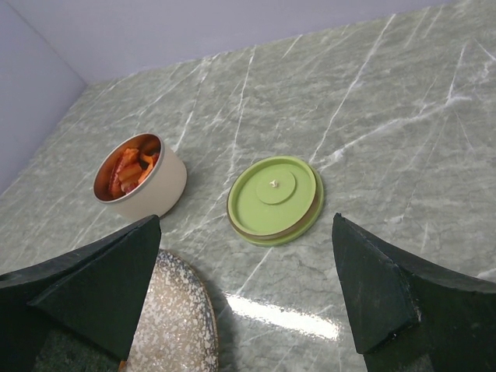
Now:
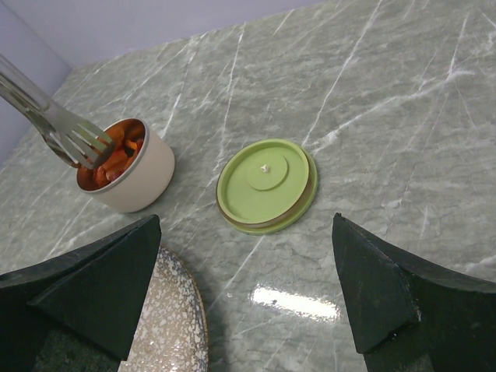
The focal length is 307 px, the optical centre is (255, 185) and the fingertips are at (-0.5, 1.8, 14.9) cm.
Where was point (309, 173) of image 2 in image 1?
[316, 189]
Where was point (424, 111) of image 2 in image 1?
[425, 133]
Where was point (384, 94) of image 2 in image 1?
[387, 116]
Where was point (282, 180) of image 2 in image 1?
[290, 195]
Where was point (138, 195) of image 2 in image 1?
[151, 206]
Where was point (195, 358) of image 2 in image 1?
[204, 363]
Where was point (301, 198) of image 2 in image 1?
[308, 213]
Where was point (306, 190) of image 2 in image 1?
[313, 204]
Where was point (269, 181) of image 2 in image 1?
[278, 196]
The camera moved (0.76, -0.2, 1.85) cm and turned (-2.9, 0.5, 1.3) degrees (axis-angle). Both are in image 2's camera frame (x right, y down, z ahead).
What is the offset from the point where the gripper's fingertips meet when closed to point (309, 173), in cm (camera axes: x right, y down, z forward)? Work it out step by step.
In image 1: (316, 189)
Lens distortion: small
With the camera's turn undone = (316, 189) rotated by (2.9, -0.5, -1.3) degrees = (313, 172)
Shift in x = 313 - 309 = 4 px, too small to triangulate
Depth by eye: about 30.4 cm
Right of the camera = (x - centre x) * depth / focal length = (309 - 255) * 30.4 / 307 = 5.3 cm
Down from the camera = (y - centre y) * depth / focal length = (173 - 185) * 30.4 / 307 = -1.2 cm
From the fingertips = (right, down, depth) - fingertips = (5.3, -1.2, 30.4) - (-0.5, 1.8, 14.9) = (5.8, -3.0, 15.5) cm
Would the fingertips close on that exact spot? no
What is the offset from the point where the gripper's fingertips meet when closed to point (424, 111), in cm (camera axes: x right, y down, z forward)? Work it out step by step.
In image 1: (425, 133)
Lens distortion: small
With the camera's turn undone = (425, 133) rotated by (2.9, -0.5, -1.3) degrees = (422, 113)
Shift in x = 422 - 424 = -2 px, too small to triangulate
Depth by eye: about 30.3 cm
Right of the camera: about 16.9 cm
Down from the camera: about -7.3 cm
From the fingertips = (right, down, depth) - fingertips = (16.9, -7.3, 30.3) - (-0.5, 1.8, 14.9) = (17.4, -9.1, 15.4) cm
Would the fingertips close on that exact spot? no
